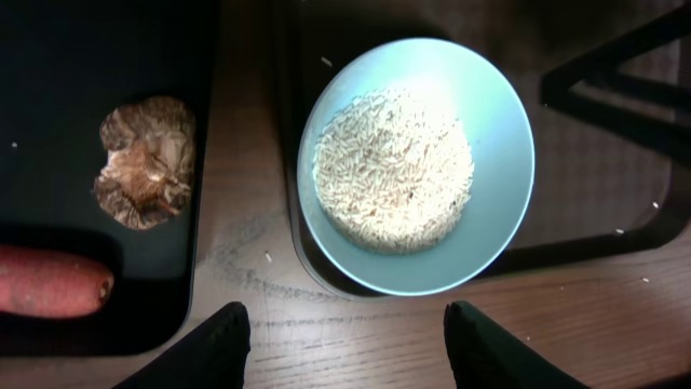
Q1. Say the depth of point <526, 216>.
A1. about 237mm

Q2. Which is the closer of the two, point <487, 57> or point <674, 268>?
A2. point <487, 57>

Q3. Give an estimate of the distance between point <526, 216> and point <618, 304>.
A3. about 124mm

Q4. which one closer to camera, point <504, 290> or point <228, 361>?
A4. point <228, 361>

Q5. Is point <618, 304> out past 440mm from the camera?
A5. no

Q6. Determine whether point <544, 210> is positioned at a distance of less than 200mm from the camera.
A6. no

